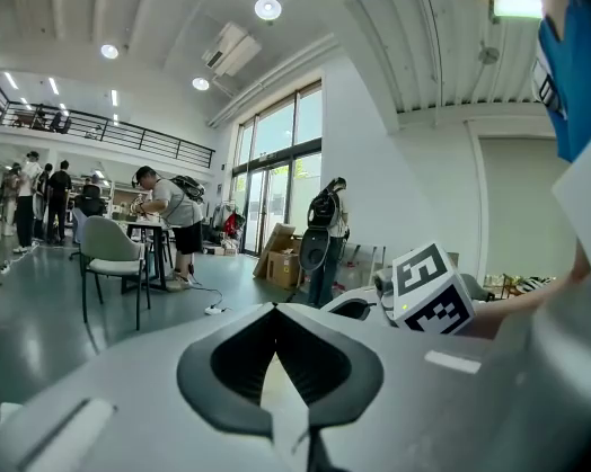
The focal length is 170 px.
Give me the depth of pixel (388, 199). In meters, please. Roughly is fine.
2.25 meters
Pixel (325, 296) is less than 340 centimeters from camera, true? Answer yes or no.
Yes
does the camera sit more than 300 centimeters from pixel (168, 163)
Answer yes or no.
Yes
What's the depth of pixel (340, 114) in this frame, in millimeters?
2606 millimeters
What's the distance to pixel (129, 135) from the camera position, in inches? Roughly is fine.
120 inches
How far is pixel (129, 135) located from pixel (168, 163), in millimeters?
1549 millimeters
